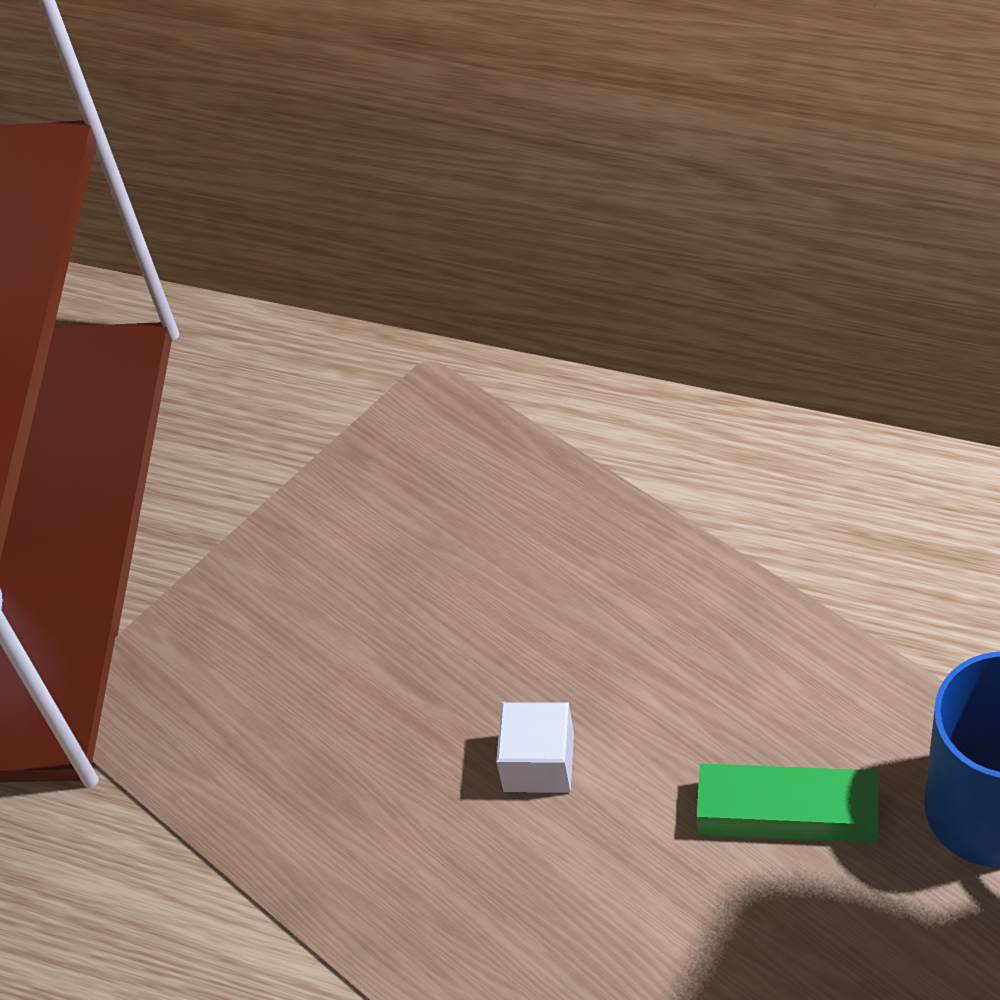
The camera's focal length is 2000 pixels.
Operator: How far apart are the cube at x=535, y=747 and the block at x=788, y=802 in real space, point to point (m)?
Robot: Roughly 0.14 m in a straight line.
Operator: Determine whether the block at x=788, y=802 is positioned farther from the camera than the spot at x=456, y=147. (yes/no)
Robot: No
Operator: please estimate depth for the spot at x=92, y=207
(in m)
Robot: Depth: 1.65 m.
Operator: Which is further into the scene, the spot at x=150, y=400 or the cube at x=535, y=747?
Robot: I'd go with the spot at x=150, y=400.
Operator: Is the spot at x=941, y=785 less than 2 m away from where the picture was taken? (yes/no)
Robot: Yes
